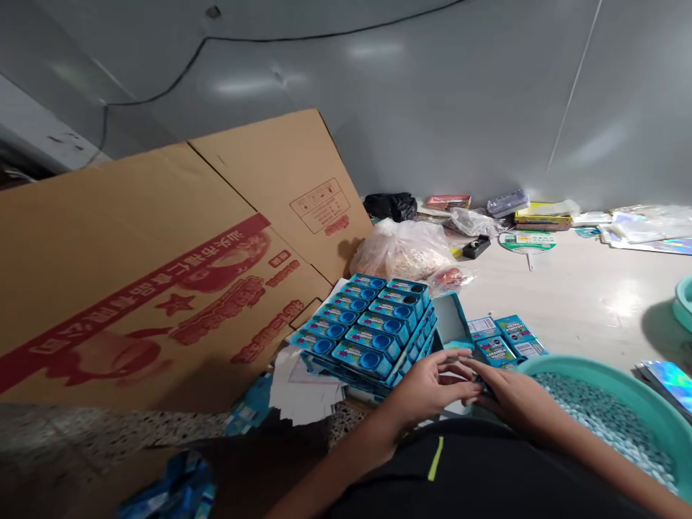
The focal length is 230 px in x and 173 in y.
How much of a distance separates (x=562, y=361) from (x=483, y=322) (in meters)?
0.230

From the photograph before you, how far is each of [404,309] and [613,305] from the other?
29.98 inches

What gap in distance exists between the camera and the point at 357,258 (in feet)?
3.269

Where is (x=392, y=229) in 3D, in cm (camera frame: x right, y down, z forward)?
(17.3, -14.6, 82.4)

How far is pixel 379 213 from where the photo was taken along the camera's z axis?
1.215 m

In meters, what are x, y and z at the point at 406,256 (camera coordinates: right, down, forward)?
(0.232, -0.017, 0.854)

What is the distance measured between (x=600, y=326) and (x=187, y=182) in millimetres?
1146

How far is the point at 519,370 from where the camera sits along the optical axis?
1.482ft

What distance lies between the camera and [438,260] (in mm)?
854

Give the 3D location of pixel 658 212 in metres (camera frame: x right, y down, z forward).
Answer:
(1.240, -0.253, 0.631)

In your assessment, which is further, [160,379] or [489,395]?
[160,379]

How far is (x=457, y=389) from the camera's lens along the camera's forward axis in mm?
255

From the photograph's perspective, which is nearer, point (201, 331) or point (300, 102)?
point (201, 331)

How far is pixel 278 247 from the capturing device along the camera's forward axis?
76.1 centimetres

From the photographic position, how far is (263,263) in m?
0.748

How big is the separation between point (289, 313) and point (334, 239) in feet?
1.248

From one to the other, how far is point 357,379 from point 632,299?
3.042 ft

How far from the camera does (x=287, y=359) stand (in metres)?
0.829

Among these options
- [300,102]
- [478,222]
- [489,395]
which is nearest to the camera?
[489,395]

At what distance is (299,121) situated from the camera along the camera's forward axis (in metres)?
0.672

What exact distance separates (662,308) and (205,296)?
1.283m

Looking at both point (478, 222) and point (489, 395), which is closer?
point (489, 395)

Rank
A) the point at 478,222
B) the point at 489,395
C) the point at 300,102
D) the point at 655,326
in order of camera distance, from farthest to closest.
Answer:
the point at 300,102
the point at 478,222
the point at 655,326
the point at 489,395
